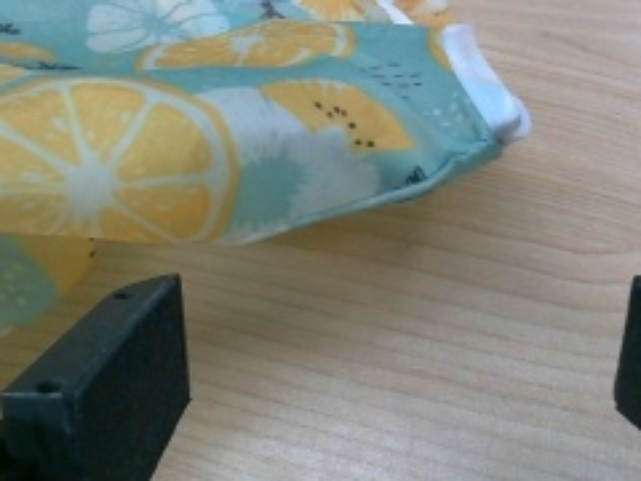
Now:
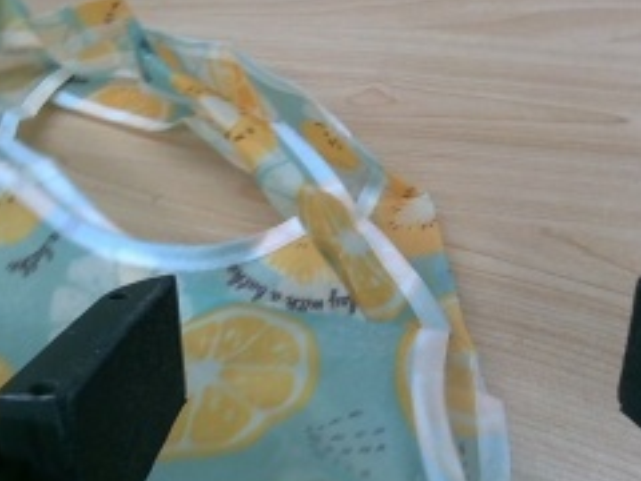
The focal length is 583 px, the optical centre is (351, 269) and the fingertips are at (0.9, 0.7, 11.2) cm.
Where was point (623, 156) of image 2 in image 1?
out of view
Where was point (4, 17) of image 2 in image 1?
out of view
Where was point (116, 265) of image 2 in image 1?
out of view
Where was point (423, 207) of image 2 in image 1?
[436, 3]
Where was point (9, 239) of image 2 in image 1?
out of view
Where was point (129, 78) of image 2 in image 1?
out of view
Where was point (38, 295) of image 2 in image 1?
[76, 10]
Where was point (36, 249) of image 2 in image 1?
out of view
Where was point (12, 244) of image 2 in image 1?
out of view
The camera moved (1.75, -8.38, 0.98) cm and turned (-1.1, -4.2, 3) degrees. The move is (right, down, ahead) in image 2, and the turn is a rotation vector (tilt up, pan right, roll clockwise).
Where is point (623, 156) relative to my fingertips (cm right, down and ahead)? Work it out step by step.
In image 1: out of view, so can't triangulate
Estimated depth ≈ 21.2 cm
Right of the camera = (x − centre x) × depth ÷ focal length = (623 − 351) × 21.2 ÷ 583 = 9.9 cm
Down from the camera = (y − centre y) × depth ÷ focal length = (156 − 269) × 21.2 ÷ 583 = -4.1 cm
Offset = (right, down, depth) − fingertips = (9.9, -4.1, 21.2) − (0.9, 0.7, 11.2) = (9.0, -4.8, 10.0) cm
Between the fingers? no
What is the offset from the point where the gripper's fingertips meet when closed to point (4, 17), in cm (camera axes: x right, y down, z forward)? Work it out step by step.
In image 1: out of view, so can't triangulate
Estimated depth ≈ 24.9 cm
Right of the camera ≈ -15.0 cm
Down from the camera ≈ -10.9 cm
Offset = (right, down, depth) − fingertips = (-15.0, -10.9, 24.9) − (0.9, 0.7, 11.2) = (-15.9, -11.6, 13.7) cm
Between the fingers? no
